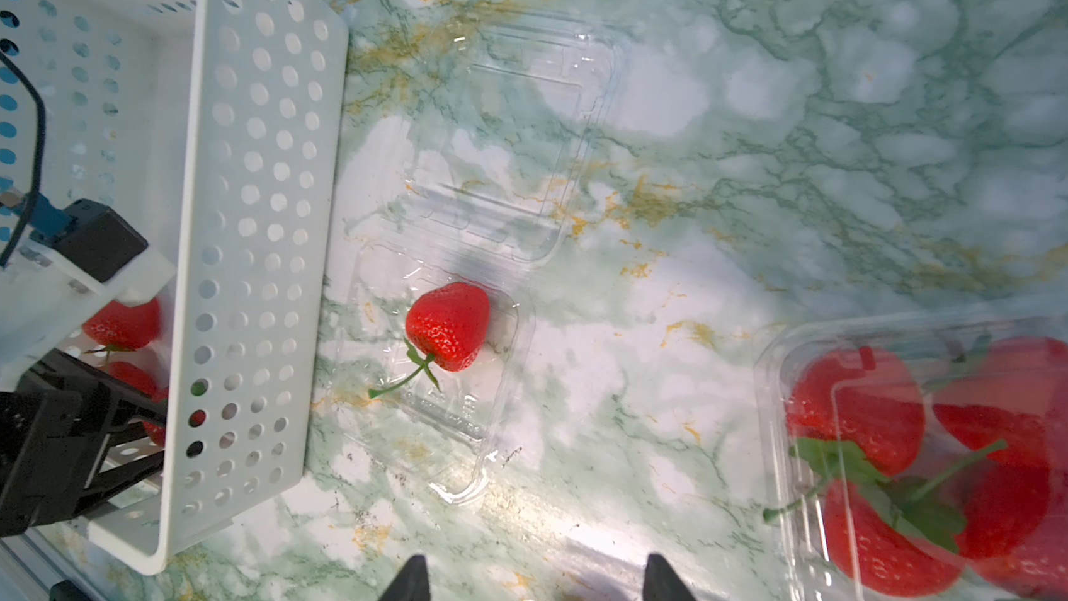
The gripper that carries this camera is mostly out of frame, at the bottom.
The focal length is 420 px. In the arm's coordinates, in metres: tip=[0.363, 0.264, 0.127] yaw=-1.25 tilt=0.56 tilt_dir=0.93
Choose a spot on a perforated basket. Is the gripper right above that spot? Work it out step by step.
Perforated basket: pixel (250, 231)
Going straight down, the gripper lands at: (606, 450)
Offset right in the image ≈ -0.172 m
Offset up in the image ≈ 0.098 m
Image right, in the arm's axes = (cos(yaw), sin(yaw)) = (cos(-1.25), sin(-1.25)) = (0.315, -0.949)
Image up, in the arm's axes = (-sin(yaw), cos(yaw)) = (0.949, 0.315)
Move = offset right × image right + offset up × image up = -0.172 × (0.315, -0.949) + 0.098 × (0.949, 0.315) = (0.039, 0.194) m
New position = tip + move = (0.363, 0.264) + (0.039, 0.194) = (0.402, 0.458) m
Length of the move = √(0.039² + 0.194²) = 0.198 m
Lined up (within 0.02 m)? 0.198 ≥ 0.02, so no
